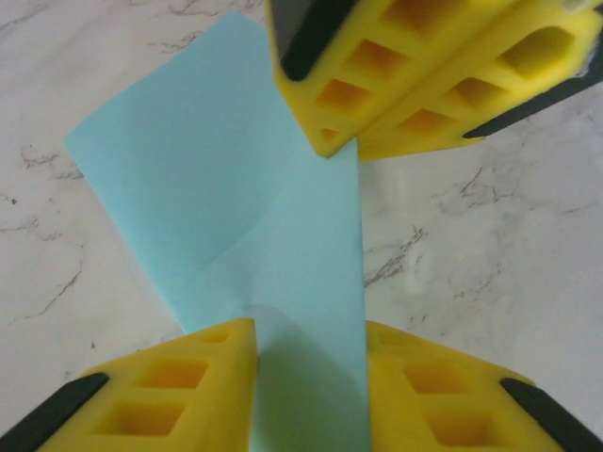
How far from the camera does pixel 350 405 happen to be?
80 millimetres

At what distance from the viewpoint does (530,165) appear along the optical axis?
12.7cm

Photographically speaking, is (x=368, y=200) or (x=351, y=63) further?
(x=368, y=200)

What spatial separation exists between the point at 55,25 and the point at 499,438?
252 millimetres

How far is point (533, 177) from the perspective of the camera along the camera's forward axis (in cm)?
12.5

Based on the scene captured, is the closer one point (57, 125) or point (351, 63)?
point (351, 63)

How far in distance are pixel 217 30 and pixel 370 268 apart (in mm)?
133

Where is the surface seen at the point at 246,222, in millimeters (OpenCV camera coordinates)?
(-18, -1, 123)

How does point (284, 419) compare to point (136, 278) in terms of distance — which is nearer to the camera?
point (284, 419)

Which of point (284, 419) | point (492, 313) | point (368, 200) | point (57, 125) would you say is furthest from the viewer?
point (57, 125)

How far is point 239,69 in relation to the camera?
15.4 centimetres

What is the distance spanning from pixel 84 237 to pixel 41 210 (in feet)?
0.08

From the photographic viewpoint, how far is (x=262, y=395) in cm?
9.4

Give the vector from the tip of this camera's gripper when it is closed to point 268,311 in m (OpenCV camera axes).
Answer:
(-0.010, -0.005, 0.008)

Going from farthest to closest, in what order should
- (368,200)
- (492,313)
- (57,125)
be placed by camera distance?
1. (57,125)
2. (368,200)
3. (492,313)

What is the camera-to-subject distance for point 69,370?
0.12m

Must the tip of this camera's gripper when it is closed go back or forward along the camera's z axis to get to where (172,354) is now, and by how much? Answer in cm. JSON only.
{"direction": "back", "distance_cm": 2.4}

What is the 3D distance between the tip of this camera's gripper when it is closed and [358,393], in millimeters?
20

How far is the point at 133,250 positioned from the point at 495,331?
4.77 inches

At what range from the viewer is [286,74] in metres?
0.07

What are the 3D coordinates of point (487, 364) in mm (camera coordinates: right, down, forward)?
(35, 26, 68)

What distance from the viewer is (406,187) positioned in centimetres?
12.9

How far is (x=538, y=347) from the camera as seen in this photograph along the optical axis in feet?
0.34

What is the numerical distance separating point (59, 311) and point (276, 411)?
0.283 feet

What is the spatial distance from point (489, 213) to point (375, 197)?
0.124 feet

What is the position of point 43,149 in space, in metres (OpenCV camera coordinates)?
(-0.111, -0.033, 0.158)

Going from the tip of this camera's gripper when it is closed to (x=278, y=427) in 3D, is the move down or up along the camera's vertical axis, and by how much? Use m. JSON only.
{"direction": "down", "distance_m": 0.020}
